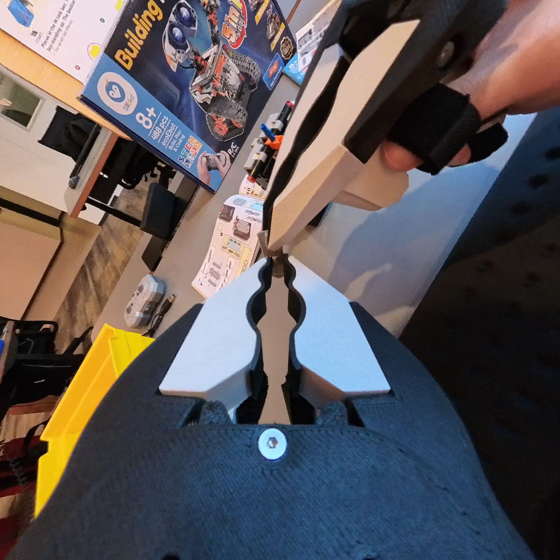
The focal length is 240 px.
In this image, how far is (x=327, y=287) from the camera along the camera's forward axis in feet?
0.344

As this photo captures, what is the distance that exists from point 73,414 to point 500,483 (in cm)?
51.6

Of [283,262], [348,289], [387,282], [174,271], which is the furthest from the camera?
[174,271]

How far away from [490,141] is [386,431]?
0.546 ft

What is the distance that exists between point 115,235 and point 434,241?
403.3 cm

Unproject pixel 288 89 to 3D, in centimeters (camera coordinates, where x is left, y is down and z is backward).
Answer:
(-1.6, -34.6, -42.6)

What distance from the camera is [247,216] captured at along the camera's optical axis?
35.3 centimetres

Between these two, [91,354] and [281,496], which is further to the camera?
[91,354]

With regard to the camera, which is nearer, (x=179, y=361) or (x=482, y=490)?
(x=482, y=490)

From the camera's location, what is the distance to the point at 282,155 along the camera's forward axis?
13.0 cm

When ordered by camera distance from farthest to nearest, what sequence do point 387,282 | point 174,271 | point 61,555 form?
point 174,271 → point 387,282 → point 61,555

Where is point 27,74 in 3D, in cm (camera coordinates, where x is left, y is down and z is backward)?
(37.5, -30.4, -34.8)

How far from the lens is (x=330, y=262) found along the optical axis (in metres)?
0.267

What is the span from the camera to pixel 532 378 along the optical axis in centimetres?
13.8

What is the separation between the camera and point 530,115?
0.193 m

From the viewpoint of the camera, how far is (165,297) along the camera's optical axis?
0.469 m

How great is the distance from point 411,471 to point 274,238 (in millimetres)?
107

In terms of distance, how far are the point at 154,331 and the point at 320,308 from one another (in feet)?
1.485

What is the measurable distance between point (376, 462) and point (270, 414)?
0.234m

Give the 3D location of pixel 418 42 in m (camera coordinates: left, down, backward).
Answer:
(-0.043, -0.074, -0.074)

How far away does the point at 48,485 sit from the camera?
0.314 metres

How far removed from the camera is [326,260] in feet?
0.887
